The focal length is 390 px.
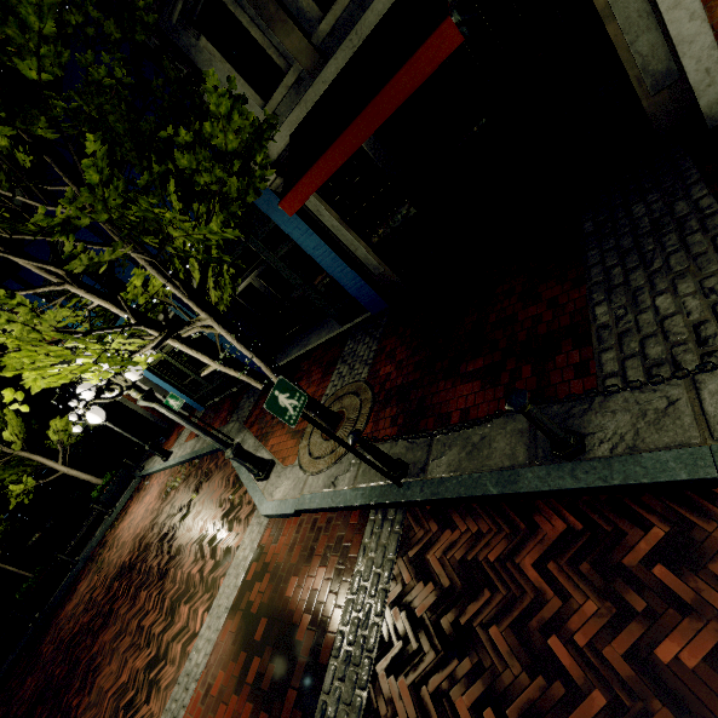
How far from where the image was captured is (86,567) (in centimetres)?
1358

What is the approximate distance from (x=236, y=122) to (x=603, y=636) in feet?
17.8

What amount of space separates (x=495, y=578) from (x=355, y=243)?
6212 mm

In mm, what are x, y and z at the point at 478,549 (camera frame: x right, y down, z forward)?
(1097, 1734, 3584)

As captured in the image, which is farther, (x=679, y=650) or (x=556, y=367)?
(x=556, y=367)

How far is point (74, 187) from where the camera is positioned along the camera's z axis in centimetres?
452

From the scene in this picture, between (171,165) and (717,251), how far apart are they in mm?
5845

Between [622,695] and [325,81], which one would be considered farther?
[325,81]

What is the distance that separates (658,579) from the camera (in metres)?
2.56

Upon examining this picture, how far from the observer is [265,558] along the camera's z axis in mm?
5967

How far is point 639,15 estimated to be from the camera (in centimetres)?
428

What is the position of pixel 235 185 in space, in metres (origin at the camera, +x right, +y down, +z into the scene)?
(-1.47, -2.07, 4.58)

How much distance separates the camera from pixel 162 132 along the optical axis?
394cm

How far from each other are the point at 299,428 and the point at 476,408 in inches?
164

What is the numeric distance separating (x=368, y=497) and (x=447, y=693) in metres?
2.11

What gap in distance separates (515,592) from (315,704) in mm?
2320

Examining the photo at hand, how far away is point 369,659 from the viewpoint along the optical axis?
12.1 feet

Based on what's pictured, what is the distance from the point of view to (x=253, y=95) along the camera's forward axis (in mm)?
6246

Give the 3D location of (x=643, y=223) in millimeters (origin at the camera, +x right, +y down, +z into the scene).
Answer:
(3259, -1559, 4385)

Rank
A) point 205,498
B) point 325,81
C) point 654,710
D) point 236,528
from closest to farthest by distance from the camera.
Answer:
point 654,710
point 325,81
point 236,528
point 205,498

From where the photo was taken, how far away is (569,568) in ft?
9.72

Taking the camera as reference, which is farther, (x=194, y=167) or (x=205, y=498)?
(x=205, y=498)

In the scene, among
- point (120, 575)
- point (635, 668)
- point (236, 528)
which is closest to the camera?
point (635, 668)
